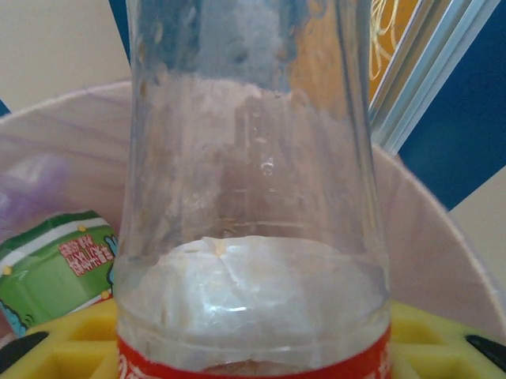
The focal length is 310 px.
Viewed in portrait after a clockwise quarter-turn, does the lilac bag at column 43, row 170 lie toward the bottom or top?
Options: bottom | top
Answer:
top
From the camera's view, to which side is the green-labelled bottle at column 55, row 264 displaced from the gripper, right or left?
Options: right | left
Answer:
left
